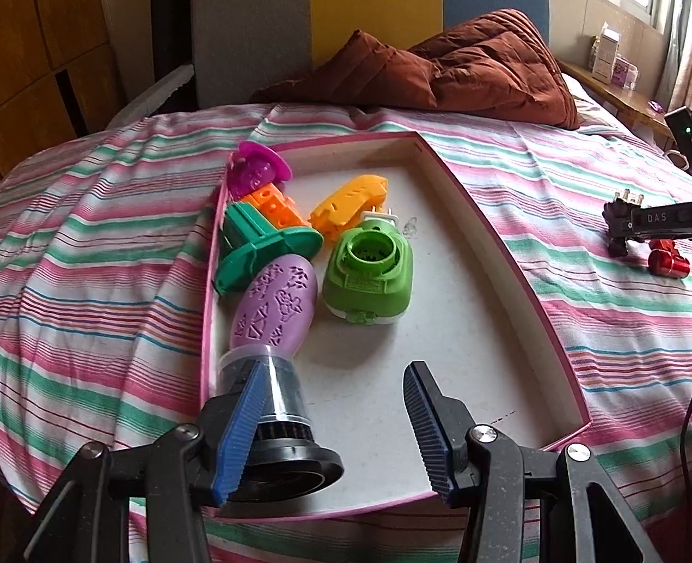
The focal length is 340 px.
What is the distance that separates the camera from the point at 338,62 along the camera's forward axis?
0.37 metres

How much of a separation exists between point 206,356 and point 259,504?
8.1cm

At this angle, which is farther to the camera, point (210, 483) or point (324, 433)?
point (324, 433)

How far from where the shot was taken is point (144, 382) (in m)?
0.17

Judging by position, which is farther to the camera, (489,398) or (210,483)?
(489,398)

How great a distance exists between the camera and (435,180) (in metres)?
0.29

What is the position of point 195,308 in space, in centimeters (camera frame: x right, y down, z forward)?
(-10.4, 1.9, 21.5)

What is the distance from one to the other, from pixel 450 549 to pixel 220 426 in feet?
0.44

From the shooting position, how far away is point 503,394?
6.71 inches

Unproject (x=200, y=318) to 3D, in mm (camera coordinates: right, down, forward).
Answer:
(-97, 25, 209)

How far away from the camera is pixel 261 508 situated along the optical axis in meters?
0.13

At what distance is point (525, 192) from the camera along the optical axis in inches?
12.09

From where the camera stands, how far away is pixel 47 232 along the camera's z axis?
288 millimetres

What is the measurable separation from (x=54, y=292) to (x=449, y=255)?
0.35 metres

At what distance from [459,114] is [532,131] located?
12.0 cm

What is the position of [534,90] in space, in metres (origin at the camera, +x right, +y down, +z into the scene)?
(0.318, -0.316, 0.428)

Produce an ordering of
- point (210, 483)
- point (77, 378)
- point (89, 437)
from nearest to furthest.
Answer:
point (210, 483), point (89, 437), point (77, 378)

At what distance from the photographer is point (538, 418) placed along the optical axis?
0.16 metres

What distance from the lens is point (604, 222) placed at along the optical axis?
0.961 feet

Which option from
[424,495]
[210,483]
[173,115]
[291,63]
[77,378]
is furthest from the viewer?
[291,63]

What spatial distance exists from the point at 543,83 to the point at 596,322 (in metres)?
0.45

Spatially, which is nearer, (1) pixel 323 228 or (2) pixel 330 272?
(2) pixel 330 272

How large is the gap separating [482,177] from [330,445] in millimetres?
290
